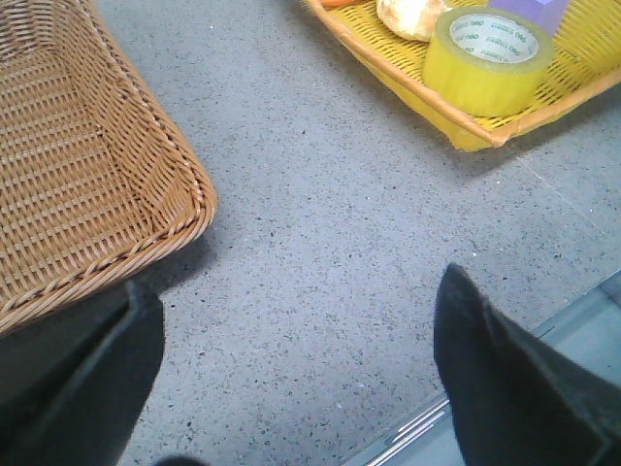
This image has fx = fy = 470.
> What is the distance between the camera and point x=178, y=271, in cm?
Point x=178, y=271 appears at a camera distance of 33.9 cm.
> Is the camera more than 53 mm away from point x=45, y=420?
yes
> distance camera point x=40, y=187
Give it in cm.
Measured from the camera, point x=40, y=187 is 35.9 cm away.
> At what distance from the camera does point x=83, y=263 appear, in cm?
The distance between the lens and point x=83, y=263 is 32.5 cm.
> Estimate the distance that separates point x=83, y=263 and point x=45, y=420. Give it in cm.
From point x=83, y=263 to point x=45, y=420 it is 28.3 cm.
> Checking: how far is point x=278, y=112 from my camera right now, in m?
The distance from the camera to point x=278, y=112 is 0.450 m.
